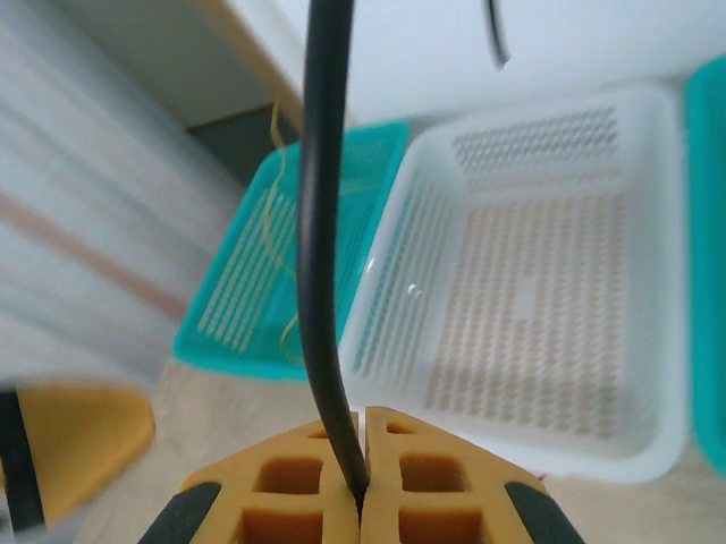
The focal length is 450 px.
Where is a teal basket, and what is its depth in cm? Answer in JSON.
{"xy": [707, 85], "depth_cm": 37.2}
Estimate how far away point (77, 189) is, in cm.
68.5
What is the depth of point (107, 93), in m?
0.70
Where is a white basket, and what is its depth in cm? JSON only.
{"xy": [517, 320], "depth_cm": 45.1}
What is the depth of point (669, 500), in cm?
32.3
